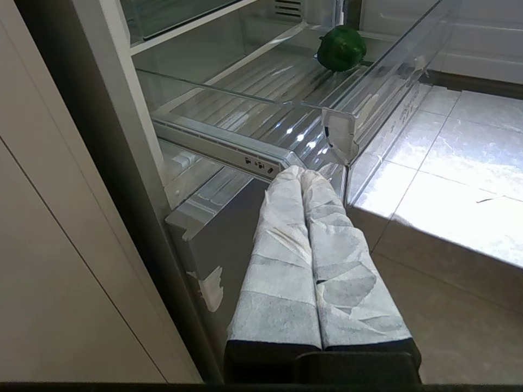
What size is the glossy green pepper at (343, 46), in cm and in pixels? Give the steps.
Actual size: about 8.2 cm
Endpoints: (321, 63), (360, 35)
Apparent size = sqrt((360 - 321)^2 + (63 - 35)^2) = 48 px
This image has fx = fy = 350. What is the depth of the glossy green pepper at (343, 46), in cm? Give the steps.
Distance = focal length * actual size / apparent size = 350 * 8.2 / 48 = 59.8 cm
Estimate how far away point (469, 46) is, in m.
0.608
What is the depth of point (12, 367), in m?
0.405
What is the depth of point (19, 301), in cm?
38.2
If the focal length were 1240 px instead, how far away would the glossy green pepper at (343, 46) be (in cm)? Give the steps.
Distance = focal length * actual size / apparent size = 1240 * 8.2 / 48 = 211.8 cm
